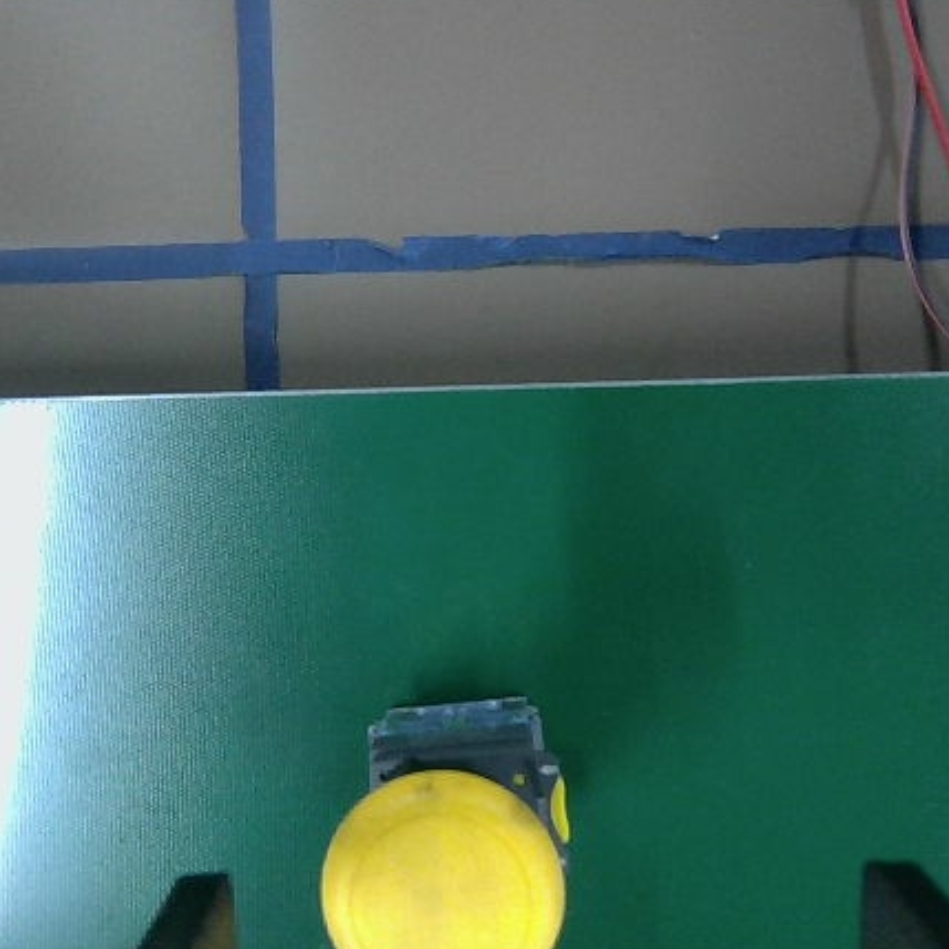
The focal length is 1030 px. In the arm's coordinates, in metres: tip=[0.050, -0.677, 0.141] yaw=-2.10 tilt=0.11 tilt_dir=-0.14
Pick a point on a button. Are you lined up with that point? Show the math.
Button: at (443, 890)
Where the gripper would land: (538, 865)
Gap right in the picture ≈ -0.016 m
Gap up in the picture ≈ -0.004 m
Picture right, in the arm's axes = (cos(yaw), sin(yaw)) = (cos(-2.10), sin(-2.10)) = (-0.505, -0.863)
Picture up, in the arm's axes = (-sin(yaw), cos(yaw)) = (0.863, -0.505)
Move = gap right × picture right + gap up × picture up = -0.016 × (-0.505, -0.863) + (-0.004) × (0.863, -0.505) = (0.005, 0.016) m
New position = tip + move = (0.050, -0.677) + (0.005, 0.016) = (0.055, -0.661) m
Length of the move = √(0.005² + 0.016²) = 0.017 m
Lined up (within 0.02 m)? 0.017 < 0.02, so yes
